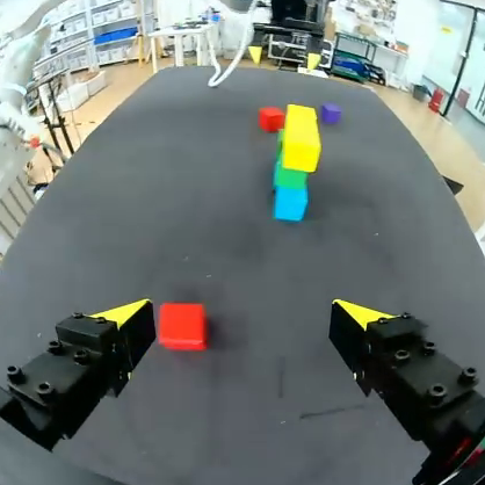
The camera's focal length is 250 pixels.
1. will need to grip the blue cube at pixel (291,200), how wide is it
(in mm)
Close to 33 mm.
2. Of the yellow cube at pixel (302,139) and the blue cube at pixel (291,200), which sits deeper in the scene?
The blue cube, it's more distant.
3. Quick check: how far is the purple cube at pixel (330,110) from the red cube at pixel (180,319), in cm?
About 42.2 cm, straight-line.
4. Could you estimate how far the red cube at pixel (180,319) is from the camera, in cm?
15.8 cm from the camera.
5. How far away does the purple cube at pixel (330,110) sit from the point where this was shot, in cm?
I'd estimate 41.3 cm.
